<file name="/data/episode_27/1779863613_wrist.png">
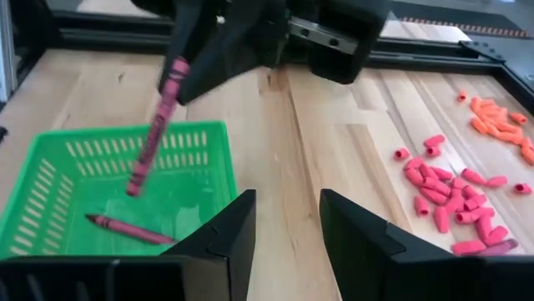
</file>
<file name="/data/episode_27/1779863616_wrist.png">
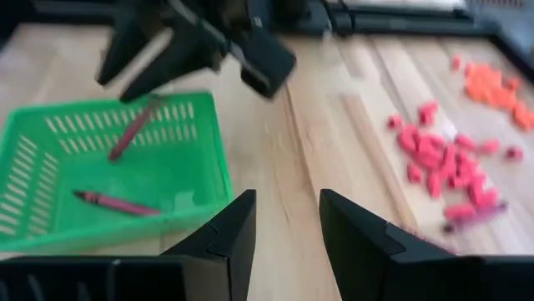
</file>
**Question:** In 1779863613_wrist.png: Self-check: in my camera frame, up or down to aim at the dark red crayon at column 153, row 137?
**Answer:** up

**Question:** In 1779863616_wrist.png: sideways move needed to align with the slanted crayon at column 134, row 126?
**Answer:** left by 12.9 cm

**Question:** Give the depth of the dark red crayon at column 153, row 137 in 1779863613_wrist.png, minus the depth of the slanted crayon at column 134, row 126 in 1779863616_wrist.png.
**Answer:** -9.2 cm

